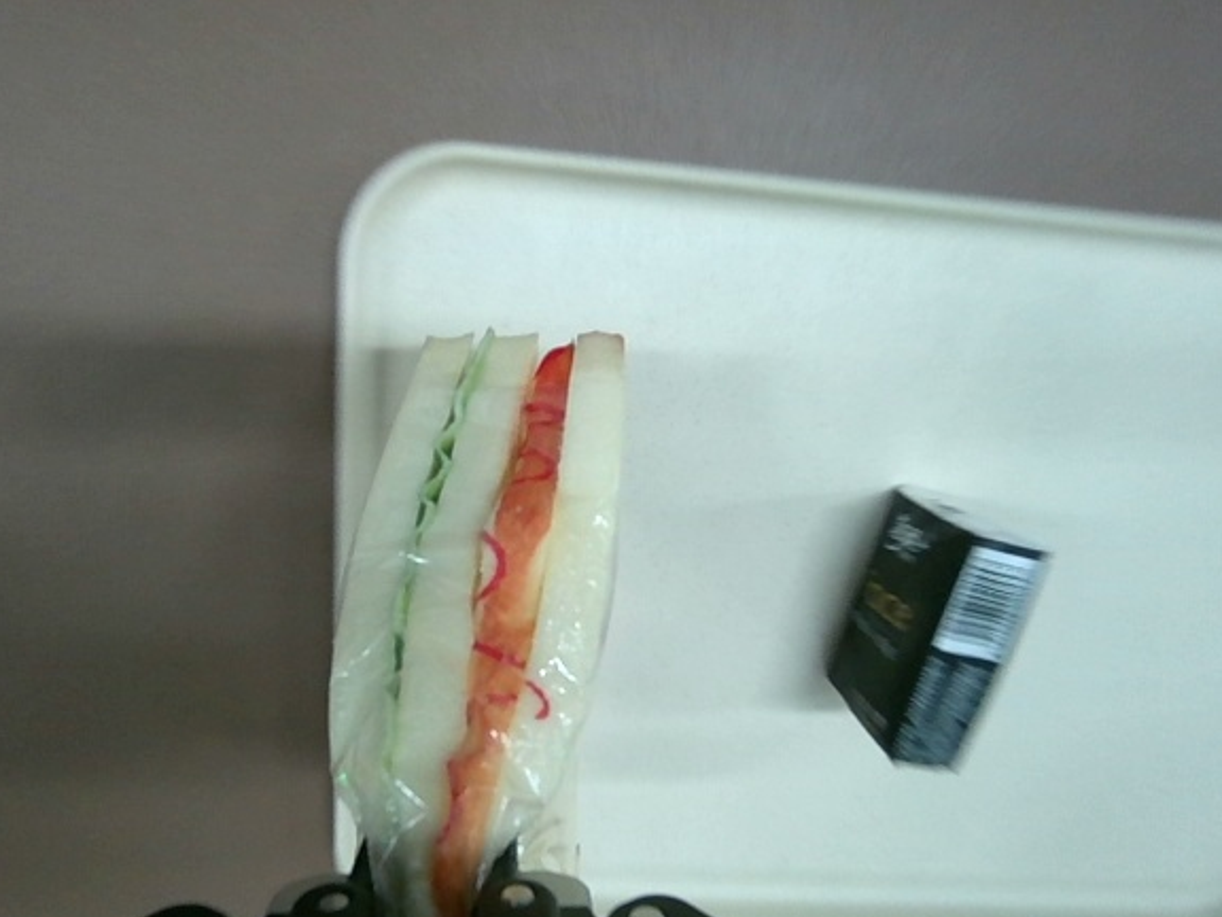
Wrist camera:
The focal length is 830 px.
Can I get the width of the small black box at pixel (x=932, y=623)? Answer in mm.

Close to 55 mm.

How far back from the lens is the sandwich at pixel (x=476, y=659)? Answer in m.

I'd estimate 0.137 m.

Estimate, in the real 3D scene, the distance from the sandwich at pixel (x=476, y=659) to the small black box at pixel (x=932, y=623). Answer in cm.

~16.0 cm

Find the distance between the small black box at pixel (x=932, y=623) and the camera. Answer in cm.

23.9 cm from the camera.

